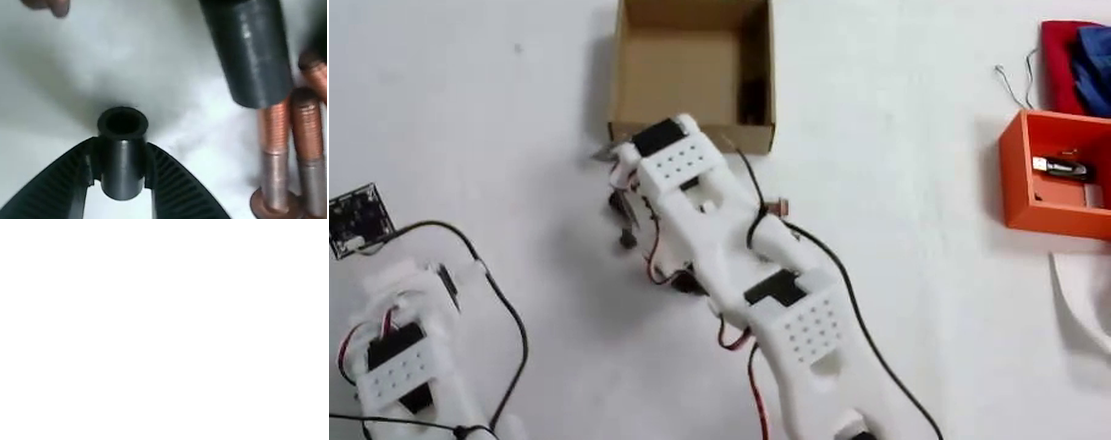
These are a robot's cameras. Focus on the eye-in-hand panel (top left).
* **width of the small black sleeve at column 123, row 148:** 1.8 cm
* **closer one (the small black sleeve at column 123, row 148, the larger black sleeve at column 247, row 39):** The larger black sleeve
